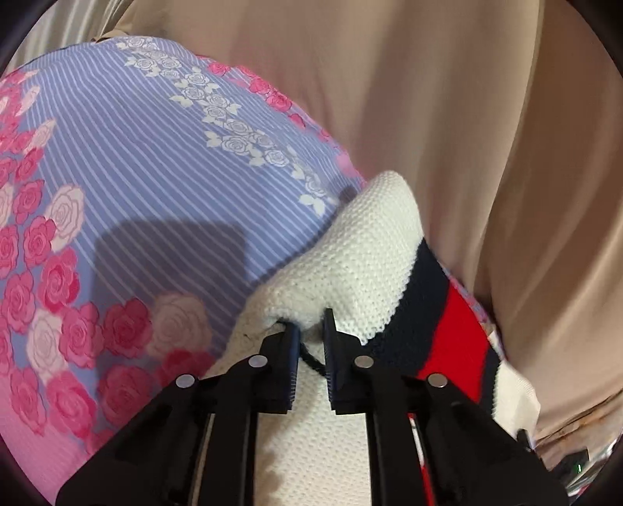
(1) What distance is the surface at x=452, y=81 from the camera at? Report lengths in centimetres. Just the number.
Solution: 14.8
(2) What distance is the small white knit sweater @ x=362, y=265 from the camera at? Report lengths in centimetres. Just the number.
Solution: 13.5
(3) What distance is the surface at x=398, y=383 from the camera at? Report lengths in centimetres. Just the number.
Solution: 6.6
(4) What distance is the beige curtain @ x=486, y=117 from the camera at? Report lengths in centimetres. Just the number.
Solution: 15.2
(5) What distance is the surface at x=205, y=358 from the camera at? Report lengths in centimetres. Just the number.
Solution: 11.6
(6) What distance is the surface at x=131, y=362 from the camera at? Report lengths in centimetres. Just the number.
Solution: 9.0
